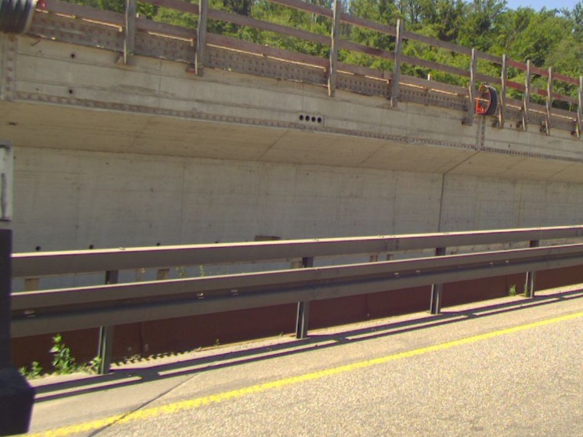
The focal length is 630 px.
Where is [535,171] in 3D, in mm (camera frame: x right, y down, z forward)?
(6770, -1259, 16879)

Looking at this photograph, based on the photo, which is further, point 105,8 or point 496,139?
point 496,139

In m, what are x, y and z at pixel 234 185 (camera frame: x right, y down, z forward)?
(-1.03, -0.59, 11.77)

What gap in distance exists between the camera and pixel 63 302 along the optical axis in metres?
10.1

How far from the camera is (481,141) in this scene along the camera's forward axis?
1431 centimetres

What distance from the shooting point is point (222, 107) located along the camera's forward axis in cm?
1032

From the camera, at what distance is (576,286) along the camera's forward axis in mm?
9474

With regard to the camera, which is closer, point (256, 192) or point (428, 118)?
point (256, 192)

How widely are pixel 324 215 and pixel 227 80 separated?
3868mm

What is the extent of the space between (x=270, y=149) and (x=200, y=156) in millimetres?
1278

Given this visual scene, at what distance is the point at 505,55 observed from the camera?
14.4 meters

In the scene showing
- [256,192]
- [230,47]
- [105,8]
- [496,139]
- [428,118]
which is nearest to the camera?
[105,8]

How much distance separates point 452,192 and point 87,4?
576 inches

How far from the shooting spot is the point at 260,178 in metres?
12.1

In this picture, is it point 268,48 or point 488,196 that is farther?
point 488,196

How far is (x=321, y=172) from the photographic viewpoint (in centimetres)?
1292

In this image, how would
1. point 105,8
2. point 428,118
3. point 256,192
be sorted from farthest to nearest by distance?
1. point 428,118
2. point 256,192
3. point 105,8

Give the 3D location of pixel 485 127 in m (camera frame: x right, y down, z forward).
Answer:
(4.58, -2.06, 14.42)

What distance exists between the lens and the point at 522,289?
9.55 metres

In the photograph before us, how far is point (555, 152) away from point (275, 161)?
8.47 m

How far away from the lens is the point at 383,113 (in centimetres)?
1241

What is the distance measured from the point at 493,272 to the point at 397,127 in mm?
5589

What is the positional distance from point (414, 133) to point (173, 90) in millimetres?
5419
